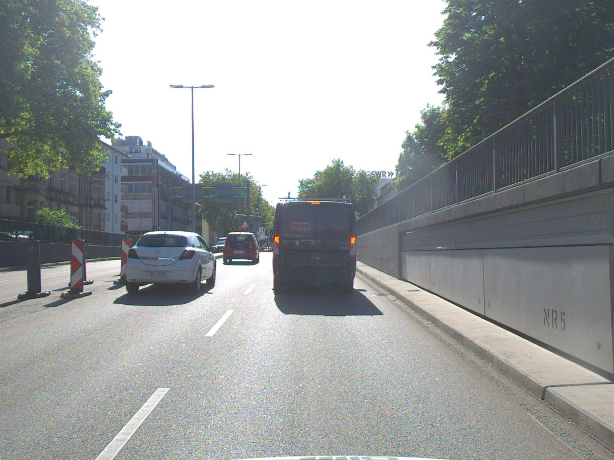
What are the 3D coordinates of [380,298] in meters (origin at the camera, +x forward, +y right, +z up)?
(14.10, 1.67, -1.49)

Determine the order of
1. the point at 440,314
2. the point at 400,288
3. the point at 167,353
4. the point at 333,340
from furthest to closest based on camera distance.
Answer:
the point at 400,288 > the point at 440,314 > the point at 333,340 > the point at 167,353

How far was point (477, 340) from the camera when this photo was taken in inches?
315

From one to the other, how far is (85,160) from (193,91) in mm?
14807

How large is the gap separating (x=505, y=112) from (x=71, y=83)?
26618 millimetres

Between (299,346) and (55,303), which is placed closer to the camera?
(299,346)

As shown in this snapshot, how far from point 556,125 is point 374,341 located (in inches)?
142

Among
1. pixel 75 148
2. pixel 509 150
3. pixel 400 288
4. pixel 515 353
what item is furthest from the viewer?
pixel 75 148

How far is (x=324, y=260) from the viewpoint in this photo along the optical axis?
1450cm

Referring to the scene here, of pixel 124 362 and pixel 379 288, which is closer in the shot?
pixel 124 362

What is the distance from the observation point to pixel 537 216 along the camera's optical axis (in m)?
7.66

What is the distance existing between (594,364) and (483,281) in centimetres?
354

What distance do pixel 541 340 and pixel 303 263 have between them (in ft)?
24.4

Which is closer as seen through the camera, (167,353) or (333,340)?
(167,353)

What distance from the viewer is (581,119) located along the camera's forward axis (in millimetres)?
6955

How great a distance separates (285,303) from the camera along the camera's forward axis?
13.1 m

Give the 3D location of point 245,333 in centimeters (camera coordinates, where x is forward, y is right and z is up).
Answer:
(921, -91, -146)

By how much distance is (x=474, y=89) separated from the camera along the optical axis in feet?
95.3

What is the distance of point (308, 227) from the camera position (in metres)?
14.5

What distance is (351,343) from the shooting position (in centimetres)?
850

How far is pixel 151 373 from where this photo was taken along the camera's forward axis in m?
6.63

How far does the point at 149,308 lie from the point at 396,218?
1058 cm

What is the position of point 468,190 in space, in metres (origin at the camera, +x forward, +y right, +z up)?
(11.68, 3.06, 0.72)
